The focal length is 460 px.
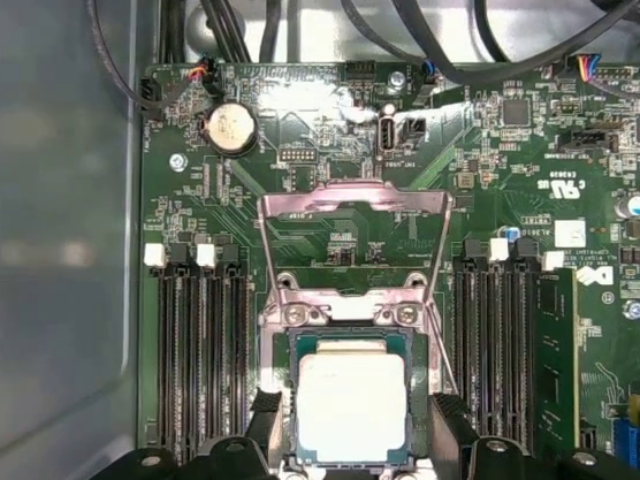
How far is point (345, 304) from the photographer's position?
0.623 feet

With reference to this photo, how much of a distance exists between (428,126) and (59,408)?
17.3cm

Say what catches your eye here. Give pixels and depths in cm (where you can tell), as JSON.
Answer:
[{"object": "socket", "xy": [277, 334], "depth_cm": 19.3}, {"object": "motherboard", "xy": [311, 126], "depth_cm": 19.8}, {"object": "cables", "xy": [421, 24]}, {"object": "metal load plate", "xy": [350, 199]}]

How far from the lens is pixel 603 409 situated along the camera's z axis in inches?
7.49

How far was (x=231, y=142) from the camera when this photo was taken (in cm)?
19.3

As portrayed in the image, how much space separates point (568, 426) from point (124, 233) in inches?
7.35

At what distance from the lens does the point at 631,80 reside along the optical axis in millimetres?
194

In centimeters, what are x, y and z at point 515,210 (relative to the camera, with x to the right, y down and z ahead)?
(8.4, -1.3, 19.4)

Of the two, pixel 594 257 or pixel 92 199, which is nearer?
pixel 92 199

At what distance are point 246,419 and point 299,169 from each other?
0.11 m

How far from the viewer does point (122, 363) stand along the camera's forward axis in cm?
18.8

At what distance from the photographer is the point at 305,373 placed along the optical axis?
186mm

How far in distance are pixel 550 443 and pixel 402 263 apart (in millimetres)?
91

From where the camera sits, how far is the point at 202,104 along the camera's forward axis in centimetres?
20.0

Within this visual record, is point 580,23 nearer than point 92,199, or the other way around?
point 92,199

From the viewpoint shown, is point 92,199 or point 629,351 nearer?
point 92,199

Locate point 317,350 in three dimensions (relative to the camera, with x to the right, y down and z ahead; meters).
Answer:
(-0.001, 0.045, 0.188)

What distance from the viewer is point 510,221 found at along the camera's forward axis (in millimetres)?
194
